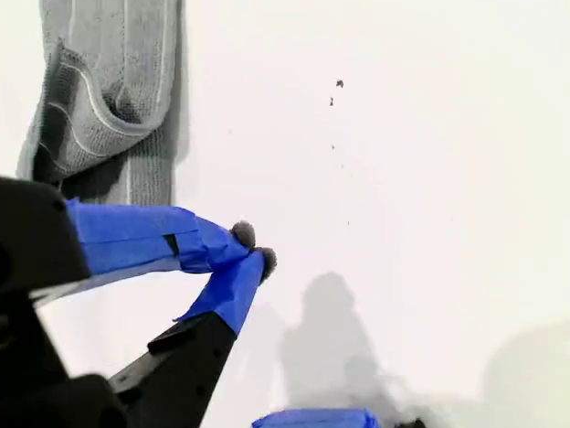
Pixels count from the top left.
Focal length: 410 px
Please tell me the depth of pixel (552, 260) as seen from the camera. In cm, please. -> Close to 15.6 cm.
Straight-line distance, pixel (89, 149) to pixel (377, 386)? In cm, please. -> About 18.1 cm apart.
Work out which of pixel (154, 310) and pixel (416, 408) is closer to the camera. -> Pixel (416, 408) is closer.
Give me the depth of pixel (89, 149). In cm, please. -> It's roughly 21.3 cm from the lens.
Estimate the camera's range to pixel (448, 208). In cm, please. -> That's 17.5 cm.
